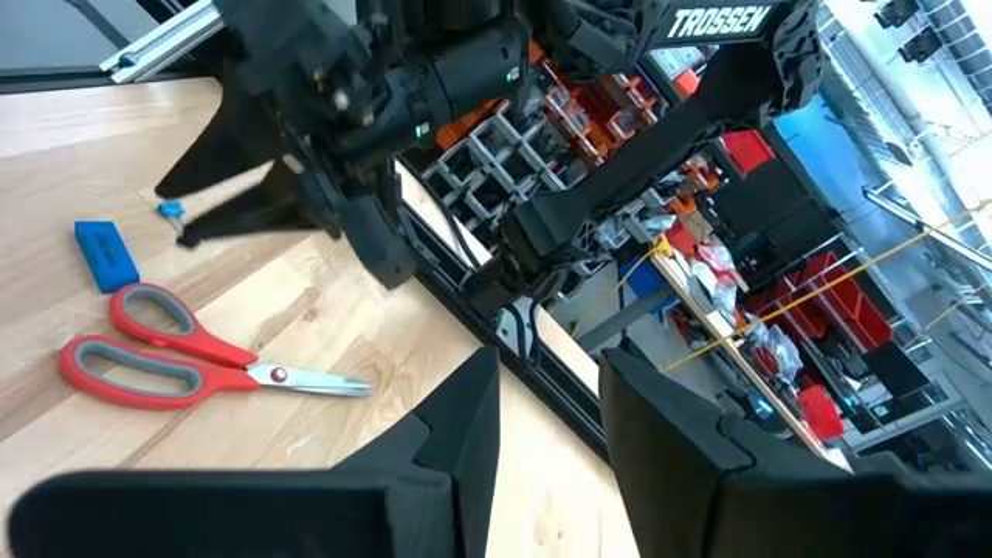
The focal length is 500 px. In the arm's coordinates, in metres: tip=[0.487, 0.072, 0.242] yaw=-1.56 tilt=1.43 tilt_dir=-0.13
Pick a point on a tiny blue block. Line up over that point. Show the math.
Tiny blue block: at (98, 237)
Going straight down, the gripper lands: below the image
Error right in the image ≈ -0.140 m
Error up in the image ≈ 0.187 m
Image right, in the arm's axes = (cos(yaw), sin(yaw)) = (cos(-1.56), sin(-1.56)) = (0.011, -1.000)
Image up, in the arm's axes = (-sin(yaw), cos(yaw)) = (1.000, 0.011)
Move = error right · image right + error up · image up = -0.140 · (0.011, -1.000) + 0.187 · (1.000, 0.011) = (0.185, 0.142) m
New position = tip + move = (0.487, 0.072) + (0.185, 0.142) = (0.672, 0.214) m
Distance to move = √(0.185² + 0.142²) = 0.233 m
Lined up before moving (within 0.02 m)? 0.233 ≥ 0.02, so no
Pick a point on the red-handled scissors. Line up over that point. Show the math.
Red-handled scissors: at (233, 371)
Going straight down, the gripper lands: below the image
Error right in the image ≈ -0.029 m
Error up in the image ≈ 0.158 m
Image right, in the arm's axes = (cos(yaw), sin(yaw)) = (cos(-1.56), sin(-1.56)) = (0.011, -1.000)
Image up, in the arm's axes = (-sin(yaw), cos(yaw)) = (1.000, 0.011)
Move = error right · image right + error up · image up = -0.029 · (0.011, -1.000) + 0.158 · (1.000, 0.011) = (0.158, 0.031) m
New position = tip + move = (0.487, 0.072) + (0.158, 0.031) = (0.645, 0.103) m
Distance to move = √(0.158² + 0.031²) = 0.161 m
Lined up before moving (within 0.02 m)? 0.161 ≥ 0.02, so no
